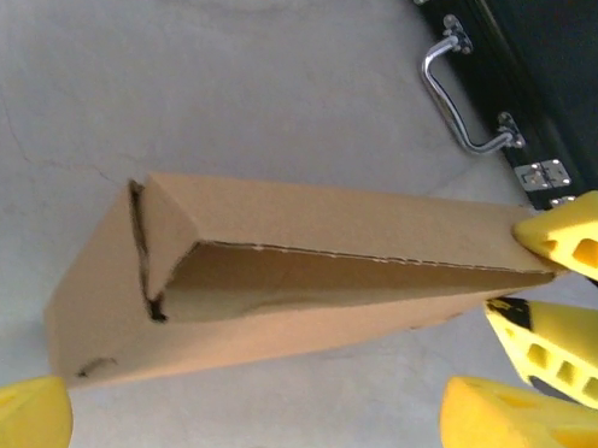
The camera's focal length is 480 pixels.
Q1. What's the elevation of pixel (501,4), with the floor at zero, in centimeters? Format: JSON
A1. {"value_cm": 6.4}

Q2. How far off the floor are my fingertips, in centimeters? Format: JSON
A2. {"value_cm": 18.8}

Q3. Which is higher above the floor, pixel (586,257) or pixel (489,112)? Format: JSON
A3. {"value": "pixel (586,257)"}

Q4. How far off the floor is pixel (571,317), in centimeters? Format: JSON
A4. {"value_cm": 14.5}

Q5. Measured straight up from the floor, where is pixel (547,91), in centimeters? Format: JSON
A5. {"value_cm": 6.2}

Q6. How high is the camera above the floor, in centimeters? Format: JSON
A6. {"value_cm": 27.2}

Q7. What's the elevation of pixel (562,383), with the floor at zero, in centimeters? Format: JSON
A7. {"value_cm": 15.1}

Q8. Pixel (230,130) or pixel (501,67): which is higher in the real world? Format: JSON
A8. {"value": "pixel (501,67)"}

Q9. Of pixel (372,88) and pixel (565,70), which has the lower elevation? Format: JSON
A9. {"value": "pixel (372,88)"}

